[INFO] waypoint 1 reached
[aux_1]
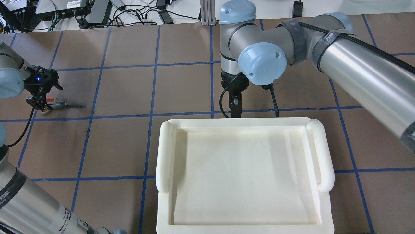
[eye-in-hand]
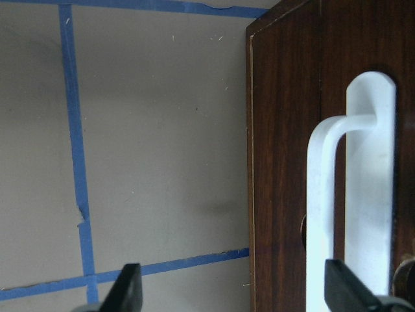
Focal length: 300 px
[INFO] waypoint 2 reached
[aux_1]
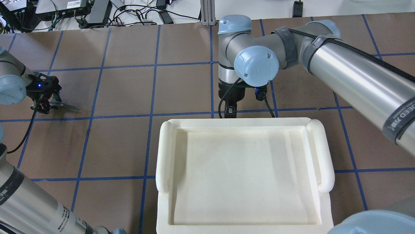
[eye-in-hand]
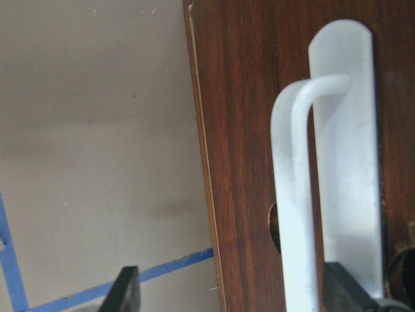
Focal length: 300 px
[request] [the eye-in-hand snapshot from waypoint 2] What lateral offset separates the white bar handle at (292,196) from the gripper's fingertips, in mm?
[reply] Right 20 mm
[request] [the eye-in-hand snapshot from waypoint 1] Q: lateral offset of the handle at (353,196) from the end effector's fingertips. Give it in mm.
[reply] Right 65 mm
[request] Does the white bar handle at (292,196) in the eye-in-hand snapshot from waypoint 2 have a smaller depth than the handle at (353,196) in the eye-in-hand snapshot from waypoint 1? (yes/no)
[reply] Yes
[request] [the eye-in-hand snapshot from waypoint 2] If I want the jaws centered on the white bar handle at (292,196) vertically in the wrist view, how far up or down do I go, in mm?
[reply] Up 48 mm
